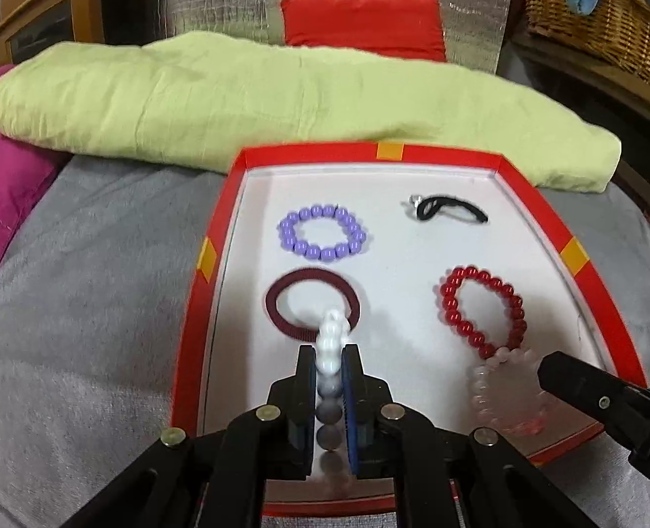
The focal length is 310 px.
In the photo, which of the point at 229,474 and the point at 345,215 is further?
the point at 345,215

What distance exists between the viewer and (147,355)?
147mm

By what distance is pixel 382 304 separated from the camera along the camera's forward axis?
171 millimetres

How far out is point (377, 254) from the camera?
0.651ft

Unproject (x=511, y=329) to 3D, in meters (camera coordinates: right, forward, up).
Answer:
(0.112, 0.155, -0.038)

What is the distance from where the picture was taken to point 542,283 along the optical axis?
18.5 centimetres

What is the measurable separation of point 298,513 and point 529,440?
0.120 meters

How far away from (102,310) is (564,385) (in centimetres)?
26.4

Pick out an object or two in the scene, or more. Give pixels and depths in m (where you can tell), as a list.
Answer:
- lime green cushion [274,99]: 0.242 m
- maroon ring band [312,302]
- wicker basket [608,19]
- red tray [587,277]
- red bead bracelet [483,312]
- red cushion [365,25]: 0.569 m

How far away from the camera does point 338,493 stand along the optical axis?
0.336 feet

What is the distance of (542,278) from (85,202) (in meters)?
0.427

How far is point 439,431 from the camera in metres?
0.072

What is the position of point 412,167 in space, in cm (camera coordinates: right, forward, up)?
(8.3, 27.2, 9.3)

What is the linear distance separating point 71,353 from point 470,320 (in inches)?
9.88

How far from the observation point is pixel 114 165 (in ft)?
0.908

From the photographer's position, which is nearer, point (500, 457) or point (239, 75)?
point (500, 457)

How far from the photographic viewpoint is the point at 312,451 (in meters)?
0.074

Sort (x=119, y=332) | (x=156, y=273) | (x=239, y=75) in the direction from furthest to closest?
1. (x=239, y=75)
2. (x=156, y=273)
3. (x=119, y=332)
